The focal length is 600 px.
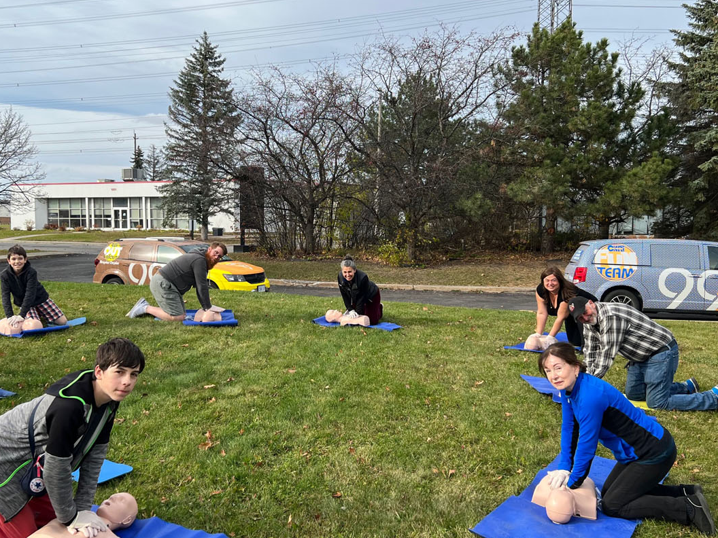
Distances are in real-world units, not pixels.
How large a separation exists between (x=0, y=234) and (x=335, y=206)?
41.4 metres

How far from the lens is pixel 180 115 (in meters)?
40.4

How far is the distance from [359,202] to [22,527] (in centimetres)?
2300

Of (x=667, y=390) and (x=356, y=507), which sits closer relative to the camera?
(x=356, y=507)

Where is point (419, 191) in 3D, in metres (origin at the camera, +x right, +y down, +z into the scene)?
(2.29, -2.99, 23.46)

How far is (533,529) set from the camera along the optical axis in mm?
3970

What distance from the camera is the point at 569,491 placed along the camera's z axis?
13.5 feet

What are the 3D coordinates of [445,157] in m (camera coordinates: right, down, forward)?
(3.29, -4.30, 23.51)

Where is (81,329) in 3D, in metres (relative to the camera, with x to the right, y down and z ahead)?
(-4.45, 0.98, 9.32)

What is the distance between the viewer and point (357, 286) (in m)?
10.3

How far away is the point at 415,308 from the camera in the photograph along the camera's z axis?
12763 millimetres

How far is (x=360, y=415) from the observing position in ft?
20.0

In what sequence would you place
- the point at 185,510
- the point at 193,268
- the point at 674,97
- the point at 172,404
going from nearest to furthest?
the point at 185,510
the point at 172,404
the point at 193,268
the point at 674,97

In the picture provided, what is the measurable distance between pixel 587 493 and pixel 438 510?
100 centimetres

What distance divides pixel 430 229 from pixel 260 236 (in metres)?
7.95

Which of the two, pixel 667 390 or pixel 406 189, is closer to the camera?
pixel 667 390

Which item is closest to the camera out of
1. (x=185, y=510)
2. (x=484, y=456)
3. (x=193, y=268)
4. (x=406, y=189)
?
(x=185, y=510)

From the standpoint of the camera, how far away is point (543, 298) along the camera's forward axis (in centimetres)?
826

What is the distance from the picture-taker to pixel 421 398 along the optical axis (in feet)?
21.9

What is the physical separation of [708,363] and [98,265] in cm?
1381

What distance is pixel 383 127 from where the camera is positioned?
25326 millimetres

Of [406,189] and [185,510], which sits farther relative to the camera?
[406,189]

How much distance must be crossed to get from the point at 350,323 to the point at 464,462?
523 cm
